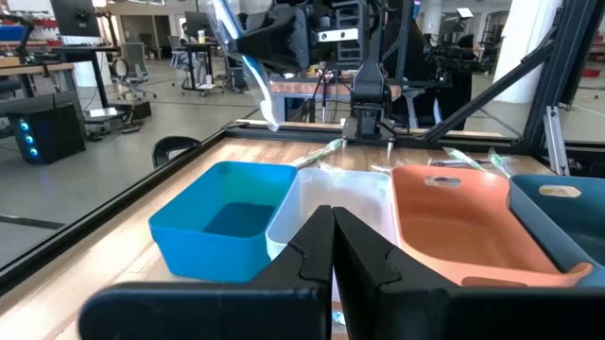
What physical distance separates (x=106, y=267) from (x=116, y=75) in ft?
14.747

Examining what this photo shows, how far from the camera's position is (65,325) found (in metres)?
0.286

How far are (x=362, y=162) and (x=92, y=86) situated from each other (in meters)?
4.418

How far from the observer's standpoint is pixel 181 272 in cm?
33.4

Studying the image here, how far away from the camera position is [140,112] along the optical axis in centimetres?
381.5

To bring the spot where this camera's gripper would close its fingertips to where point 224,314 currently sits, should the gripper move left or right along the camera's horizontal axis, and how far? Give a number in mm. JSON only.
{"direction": "left", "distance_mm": 19}

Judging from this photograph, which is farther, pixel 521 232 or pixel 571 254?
pixel 521 232

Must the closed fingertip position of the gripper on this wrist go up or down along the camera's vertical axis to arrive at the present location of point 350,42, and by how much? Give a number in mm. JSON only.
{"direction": "up", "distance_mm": 147}

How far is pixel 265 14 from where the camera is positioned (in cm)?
30.5

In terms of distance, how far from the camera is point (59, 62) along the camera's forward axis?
230.9cm

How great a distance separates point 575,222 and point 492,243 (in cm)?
15.7

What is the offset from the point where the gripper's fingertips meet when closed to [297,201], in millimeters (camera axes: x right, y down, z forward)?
(-20, 18, 303)

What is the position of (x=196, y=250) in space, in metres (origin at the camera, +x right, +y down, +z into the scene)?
(-0.110, 0.078, 0.310)

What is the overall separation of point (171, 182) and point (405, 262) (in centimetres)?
57.1

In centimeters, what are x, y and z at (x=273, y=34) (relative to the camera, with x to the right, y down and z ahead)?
(-3.0, -13.5, 29.6)

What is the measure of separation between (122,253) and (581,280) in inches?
18.30

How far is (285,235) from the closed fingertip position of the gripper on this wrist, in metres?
0.240

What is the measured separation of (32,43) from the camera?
248.7 cm

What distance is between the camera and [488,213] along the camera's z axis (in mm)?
387

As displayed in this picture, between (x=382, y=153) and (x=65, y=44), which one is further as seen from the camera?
(x=65, y=44)

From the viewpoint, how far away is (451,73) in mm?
1736

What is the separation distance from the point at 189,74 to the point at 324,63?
494.5 centimetres

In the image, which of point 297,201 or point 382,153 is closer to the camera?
point 297,201

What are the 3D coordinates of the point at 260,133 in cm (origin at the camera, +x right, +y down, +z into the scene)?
(-11.8, -10.7, 81.4)

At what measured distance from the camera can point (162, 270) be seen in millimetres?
351

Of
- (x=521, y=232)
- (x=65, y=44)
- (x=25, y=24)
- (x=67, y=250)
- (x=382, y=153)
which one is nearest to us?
(x=521, y=232)

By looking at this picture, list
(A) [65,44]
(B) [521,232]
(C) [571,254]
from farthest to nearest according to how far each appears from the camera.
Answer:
(A) [65,44], (B) [521,232], (C) [571,254]
